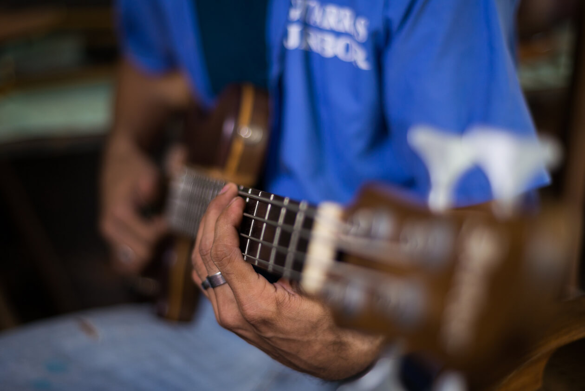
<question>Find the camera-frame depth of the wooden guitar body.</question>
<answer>50.3 cm</answer>
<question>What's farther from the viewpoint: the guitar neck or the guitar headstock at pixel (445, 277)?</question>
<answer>The guitar neck</answer>
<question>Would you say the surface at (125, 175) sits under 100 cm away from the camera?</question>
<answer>Yes</answer>
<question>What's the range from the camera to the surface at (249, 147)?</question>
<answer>50.1 cm</answer>
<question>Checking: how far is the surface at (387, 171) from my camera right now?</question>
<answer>47.7 cm</answer>
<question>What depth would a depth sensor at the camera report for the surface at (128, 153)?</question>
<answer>74.9 cm</answer>
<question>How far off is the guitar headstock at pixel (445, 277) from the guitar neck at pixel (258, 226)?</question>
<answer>11.2 cm</answer>
